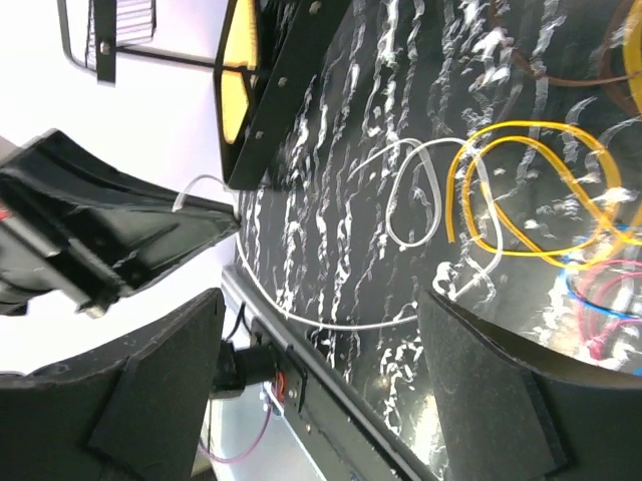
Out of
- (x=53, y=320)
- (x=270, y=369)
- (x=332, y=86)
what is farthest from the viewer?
(x=53, y=320)

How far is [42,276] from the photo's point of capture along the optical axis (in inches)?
8.68

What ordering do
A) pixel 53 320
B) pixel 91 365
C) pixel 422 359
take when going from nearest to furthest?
pixel 91 365
pixel 422 359
pixel 53 320

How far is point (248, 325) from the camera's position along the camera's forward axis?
2.515ft

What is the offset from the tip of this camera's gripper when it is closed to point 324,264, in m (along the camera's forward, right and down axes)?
(0.378, 0.001, 0.006)

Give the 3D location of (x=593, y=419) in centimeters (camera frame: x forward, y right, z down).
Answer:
(5.2, 3.6, 2.4)

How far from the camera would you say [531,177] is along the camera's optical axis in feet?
0.925

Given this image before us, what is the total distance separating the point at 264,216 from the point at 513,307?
0.475 metres

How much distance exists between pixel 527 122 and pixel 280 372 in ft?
1.687

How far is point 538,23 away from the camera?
0.893 ft

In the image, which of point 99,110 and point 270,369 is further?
point 99,110

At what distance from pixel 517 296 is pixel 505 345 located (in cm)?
23.2

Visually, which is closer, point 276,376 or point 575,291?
point 575,291

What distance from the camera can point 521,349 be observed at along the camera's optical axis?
3.39 inches

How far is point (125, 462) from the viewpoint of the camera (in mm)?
75

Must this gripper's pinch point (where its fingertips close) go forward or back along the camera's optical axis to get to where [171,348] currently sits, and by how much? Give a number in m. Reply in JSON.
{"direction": "back", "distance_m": 0.053}

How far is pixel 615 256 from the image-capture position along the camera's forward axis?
239 millimetres

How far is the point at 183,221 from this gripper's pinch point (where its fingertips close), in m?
0.124

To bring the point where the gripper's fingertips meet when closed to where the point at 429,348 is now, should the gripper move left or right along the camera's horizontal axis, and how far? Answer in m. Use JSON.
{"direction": "right", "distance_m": 0.037}

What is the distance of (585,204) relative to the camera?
252 mm

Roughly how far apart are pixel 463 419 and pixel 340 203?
0.400 meters

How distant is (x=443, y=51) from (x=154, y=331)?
1.126ft

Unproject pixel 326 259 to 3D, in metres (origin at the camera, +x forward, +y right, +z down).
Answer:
(0.522, 0.002, 0.019)

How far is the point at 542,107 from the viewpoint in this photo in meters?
0.272

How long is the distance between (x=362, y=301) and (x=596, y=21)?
32.3 cm

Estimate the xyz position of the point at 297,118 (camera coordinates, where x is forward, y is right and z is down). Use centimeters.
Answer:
(57.3, -4.0, -18.4)

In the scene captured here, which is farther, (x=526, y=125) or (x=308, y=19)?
(x=308, y=19)
